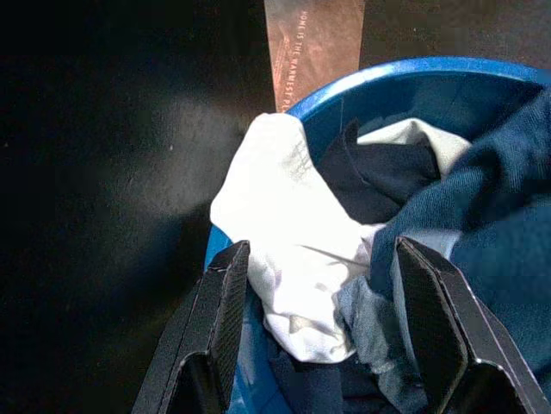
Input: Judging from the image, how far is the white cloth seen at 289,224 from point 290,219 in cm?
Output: 0.3 cm
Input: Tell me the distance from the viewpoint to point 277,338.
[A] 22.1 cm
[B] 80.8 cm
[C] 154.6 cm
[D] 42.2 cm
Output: [A] 22.1 cm
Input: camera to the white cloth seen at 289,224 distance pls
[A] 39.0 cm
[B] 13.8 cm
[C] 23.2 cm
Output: [C] 23.2 cm
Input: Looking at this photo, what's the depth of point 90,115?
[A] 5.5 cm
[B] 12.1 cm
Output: [B] 12.1 cm
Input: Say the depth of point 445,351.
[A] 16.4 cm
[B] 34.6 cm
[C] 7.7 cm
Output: [C] 7.7 cm
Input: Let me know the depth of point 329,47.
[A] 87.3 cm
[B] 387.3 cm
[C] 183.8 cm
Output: [A] 87.3 cm
